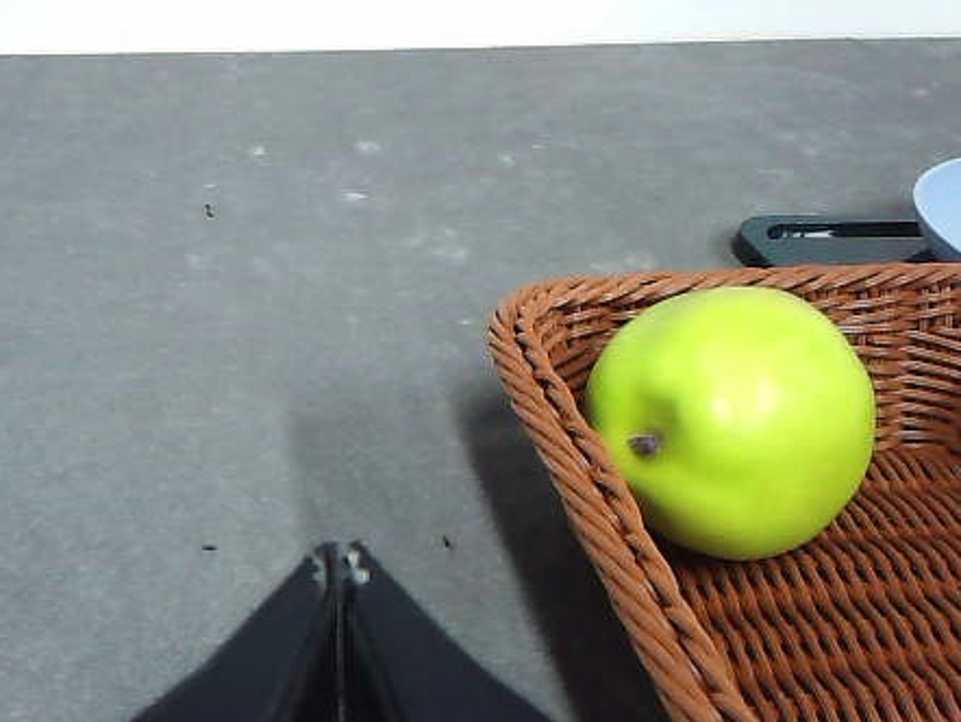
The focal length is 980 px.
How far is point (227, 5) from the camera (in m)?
0.719
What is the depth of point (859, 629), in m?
0.265
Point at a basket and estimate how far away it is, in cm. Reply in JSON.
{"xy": [862, 646], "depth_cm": 26.0}
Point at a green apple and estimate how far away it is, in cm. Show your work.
Pixel: (727, 399)
Edge pixels: (674, 298), (808, 540)
Size in pixels = √((808 - 674)² + (540 - 298)²) = 277 px
True size ≈ 7.2 cm
Depth = focal length × true size / size in pixels = 980 × 7.2 / 277 = 25.5 cm
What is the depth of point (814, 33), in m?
0.793
